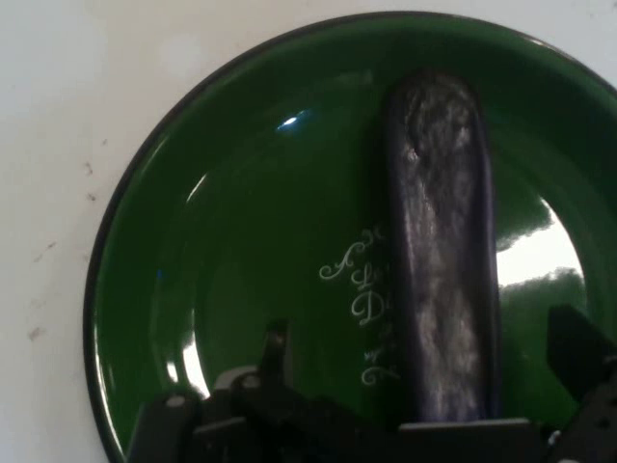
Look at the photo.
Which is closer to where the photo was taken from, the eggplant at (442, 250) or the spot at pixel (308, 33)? Looks like the eggplant at (442, 250).
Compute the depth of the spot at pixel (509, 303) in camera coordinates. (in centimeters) About 22.8 cm.
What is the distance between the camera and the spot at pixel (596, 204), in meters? Its depth is about 0.229 m.
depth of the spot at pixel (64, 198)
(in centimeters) 25.7 cm, roughly.
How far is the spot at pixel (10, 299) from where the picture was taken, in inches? Roughly 9.7 in from the viewpoint.
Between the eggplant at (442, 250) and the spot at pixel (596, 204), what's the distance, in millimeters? The distance is about 71 mm.
